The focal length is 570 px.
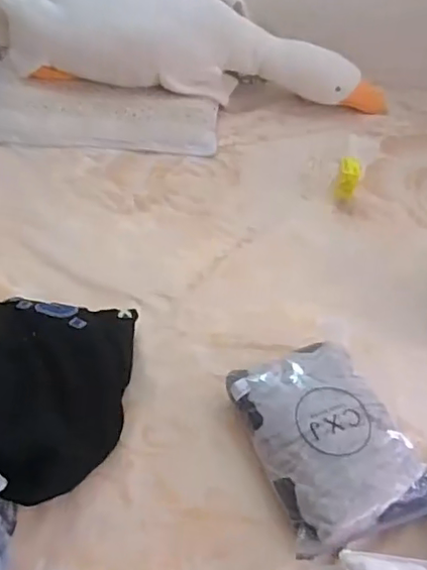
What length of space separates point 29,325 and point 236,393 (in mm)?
437

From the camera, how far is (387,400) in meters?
1.22

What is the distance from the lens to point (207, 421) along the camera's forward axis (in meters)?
1.10

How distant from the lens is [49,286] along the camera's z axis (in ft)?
4.09

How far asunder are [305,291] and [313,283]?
28 mm

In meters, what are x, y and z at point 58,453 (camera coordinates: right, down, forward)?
(-0.284, 0.308, 1.005)

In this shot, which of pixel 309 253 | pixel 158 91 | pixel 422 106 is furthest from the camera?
pixel 422 106

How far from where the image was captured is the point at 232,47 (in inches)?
63.42

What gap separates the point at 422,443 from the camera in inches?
44.41

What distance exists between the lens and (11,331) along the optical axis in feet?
3.66

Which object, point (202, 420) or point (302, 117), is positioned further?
point (302, 117)

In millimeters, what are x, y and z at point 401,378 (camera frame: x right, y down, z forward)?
(397, 203, 1250)

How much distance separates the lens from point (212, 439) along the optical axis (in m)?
1.07

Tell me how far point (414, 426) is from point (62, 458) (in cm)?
68.9

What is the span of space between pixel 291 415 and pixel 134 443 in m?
0.29

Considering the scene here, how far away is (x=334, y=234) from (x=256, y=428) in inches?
26.29

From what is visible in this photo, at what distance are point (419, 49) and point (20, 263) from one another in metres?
1.41

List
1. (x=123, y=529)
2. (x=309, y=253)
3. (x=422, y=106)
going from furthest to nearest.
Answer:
(x=422, y=106) → (x=309, y=253) → (x=123, y=529)

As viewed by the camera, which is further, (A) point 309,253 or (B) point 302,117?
(B) point 302,117

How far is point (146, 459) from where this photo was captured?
3.383 ft

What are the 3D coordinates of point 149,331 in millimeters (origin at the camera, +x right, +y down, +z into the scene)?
(-140, 103, 1239)

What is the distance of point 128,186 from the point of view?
5.135 feet

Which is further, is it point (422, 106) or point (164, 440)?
point (422, 106)
